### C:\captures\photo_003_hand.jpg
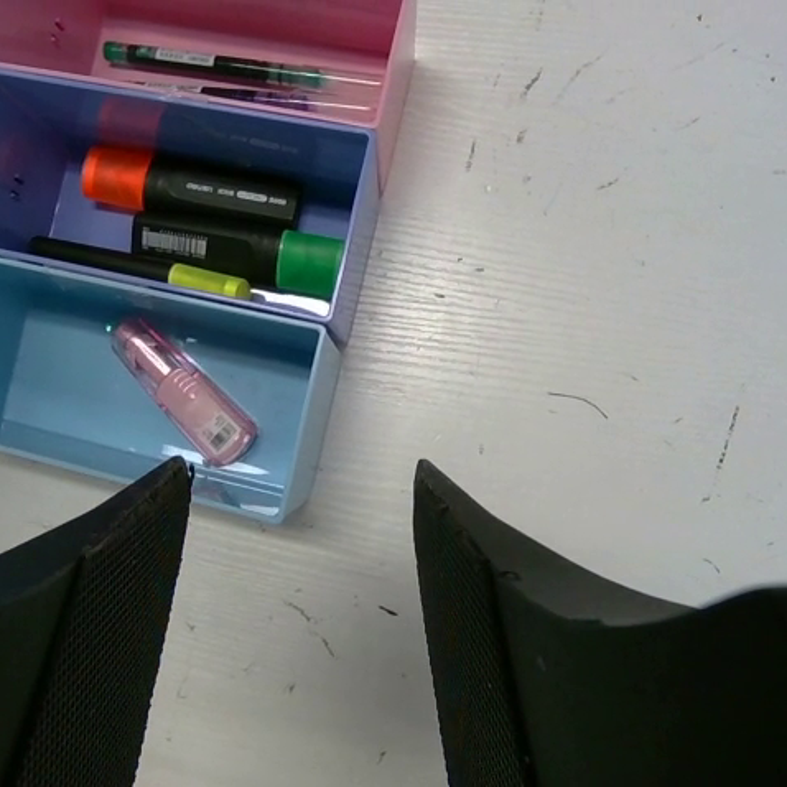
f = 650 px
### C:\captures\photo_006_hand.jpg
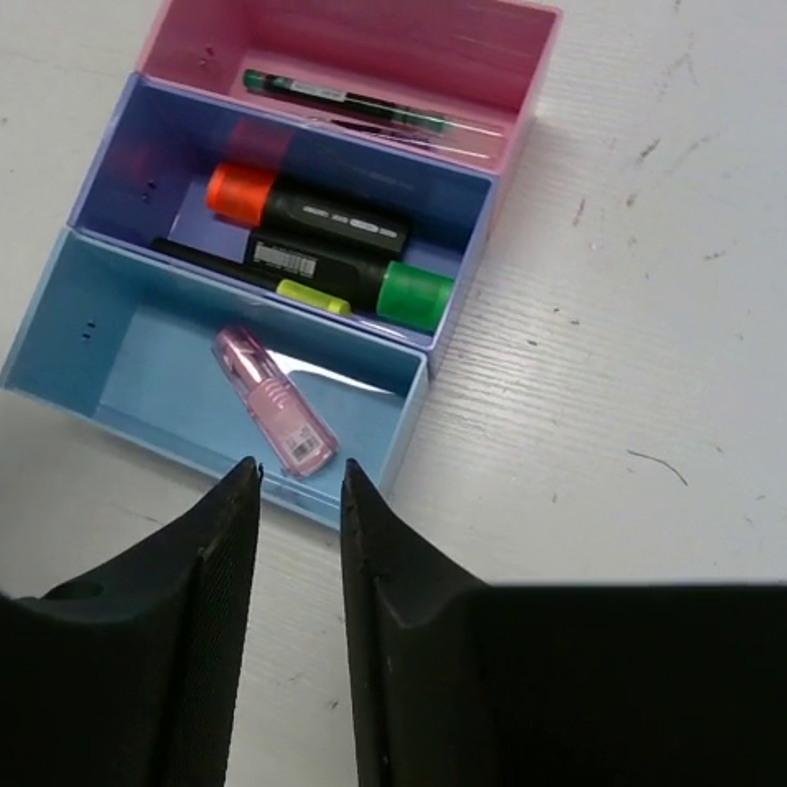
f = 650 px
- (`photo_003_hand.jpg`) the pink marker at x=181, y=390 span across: 0.026 meters.
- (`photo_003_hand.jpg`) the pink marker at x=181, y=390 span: 0.087 meters.
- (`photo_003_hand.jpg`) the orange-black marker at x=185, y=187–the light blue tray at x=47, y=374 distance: 0.115 meters.
